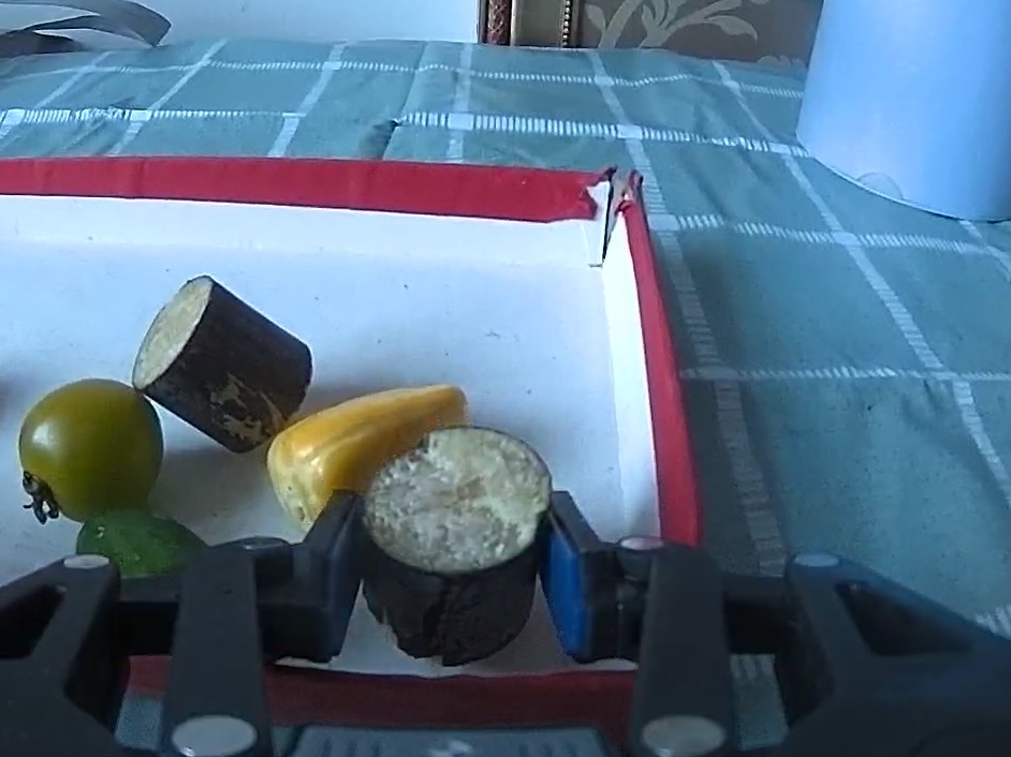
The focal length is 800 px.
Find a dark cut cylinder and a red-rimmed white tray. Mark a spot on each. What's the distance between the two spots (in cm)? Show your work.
Dark cut cylinder: at (224, 369), depth ≈ 18.2 cm
Red-rimmed white tray: at (499, 282), depth ≈ 26.8 cm
Offset in the image plane ≈ 7.3 cm
Depth offset = 26.8 - 18.2 = 8.6 cm
Total distance = √(offset in the image plane² + depth offset²) = √(7.3² + 8.6²) = 11.3 cm
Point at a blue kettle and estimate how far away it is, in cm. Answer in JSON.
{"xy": [940, 93], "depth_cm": 33.8}
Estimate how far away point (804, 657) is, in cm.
7.1
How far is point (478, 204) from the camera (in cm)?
27.8
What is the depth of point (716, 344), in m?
0.255
